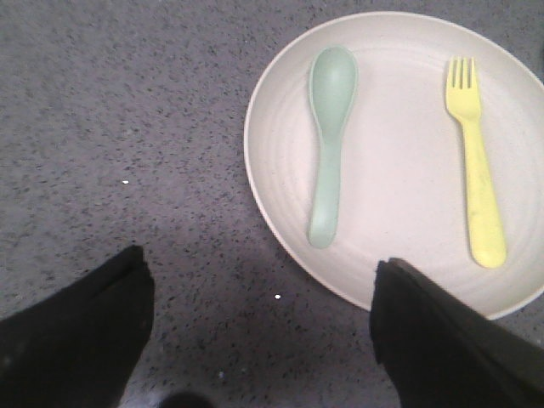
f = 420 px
For pixel (308, 189) versus pixel (431, 344), closer to the camera is pixel (431, 344).
The depth at pixel (518, 276) is 27.3 cm.
The camera sees pixel (438, 71) at a depth of 33.9 cm.
The depth of pixel (133, 287) is 9.7 cm.
